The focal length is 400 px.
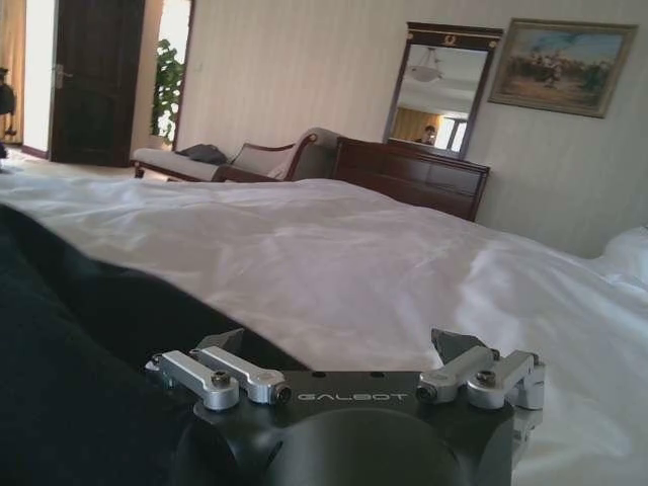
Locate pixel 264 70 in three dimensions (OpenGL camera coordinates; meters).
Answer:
(-0.537, 1.719, -3.843)

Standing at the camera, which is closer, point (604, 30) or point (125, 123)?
point (604, 30)

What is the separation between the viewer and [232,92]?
402.6 cm

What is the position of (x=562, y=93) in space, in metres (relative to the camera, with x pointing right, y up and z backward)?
(1.770, 1.119, -2.867)

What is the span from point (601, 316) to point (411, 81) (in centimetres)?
312.0

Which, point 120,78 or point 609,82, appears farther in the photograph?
point 120,78

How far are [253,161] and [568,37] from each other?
2.725m

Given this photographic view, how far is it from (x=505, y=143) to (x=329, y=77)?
1627mm

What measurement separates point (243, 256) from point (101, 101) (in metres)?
4.821

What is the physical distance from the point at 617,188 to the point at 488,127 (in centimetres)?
100.4

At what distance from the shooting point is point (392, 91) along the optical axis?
11.045 feet

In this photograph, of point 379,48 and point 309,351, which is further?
point 379,48

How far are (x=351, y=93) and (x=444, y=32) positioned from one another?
34.70 inches

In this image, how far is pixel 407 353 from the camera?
1.124 ft

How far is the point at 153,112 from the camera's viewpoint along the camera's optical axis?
16.440 feet

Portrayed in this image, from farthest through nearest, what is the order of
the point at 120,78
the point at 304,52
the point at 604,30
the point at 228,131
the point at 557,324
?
the point at 120,78
the point at 228,131
the point at 304,52
the point at 604,30
the point at 557,324

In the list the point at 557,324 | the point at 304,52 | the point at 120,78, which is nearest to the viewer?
the point at 557,324

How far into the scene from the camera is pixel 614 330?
1.563ft

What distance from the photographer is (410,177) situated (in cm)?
294.1

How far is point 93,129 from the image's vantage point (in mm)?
4374

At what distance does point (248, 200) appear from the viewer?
2.618ft

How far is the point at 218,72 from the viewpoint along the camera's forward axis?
406.6cm

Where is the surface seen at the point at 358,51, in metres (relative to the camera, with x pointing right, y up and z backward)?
(0.340, 1.709, -3.442)
